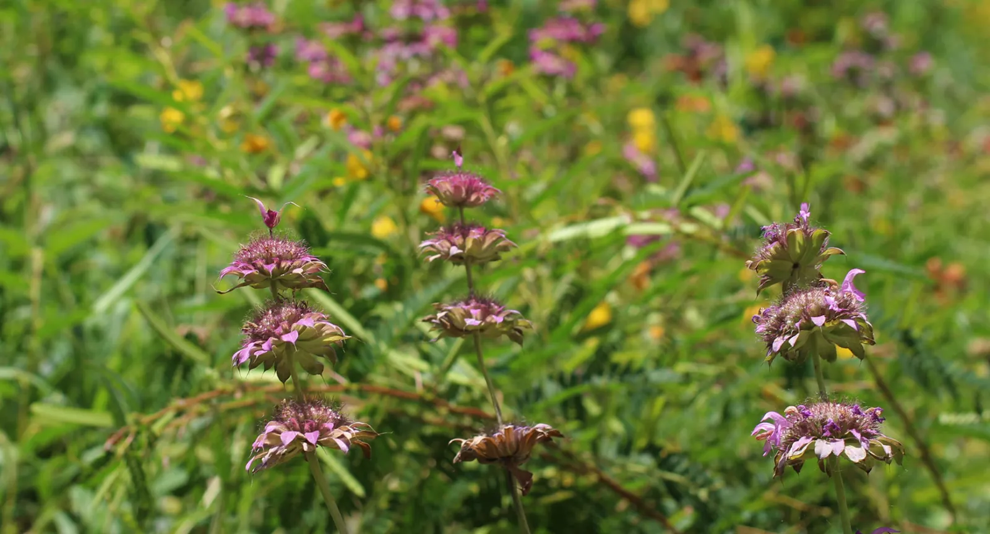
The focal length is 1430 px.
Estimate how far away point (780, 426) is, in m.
0.481
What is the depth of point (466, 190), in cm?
52.4
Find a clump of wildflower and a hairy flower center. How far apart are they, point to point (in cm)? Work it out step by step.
Clump of wildflower: at (826, 436), depth ~ 46.8 cm
Hairy flower center: at (271, 250), depth ~ 48.4 cm
Difference in the image plane ~ 19.4 cm
Depth difference = 48.4 - 46.8 = 1.6 cm
Total distance = sqrt(difference in the image plane**2 + depth difference**2) = sqrt(19.4**2 + 1.6**2) = 19.5 cm
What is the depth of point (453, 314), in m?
0.513
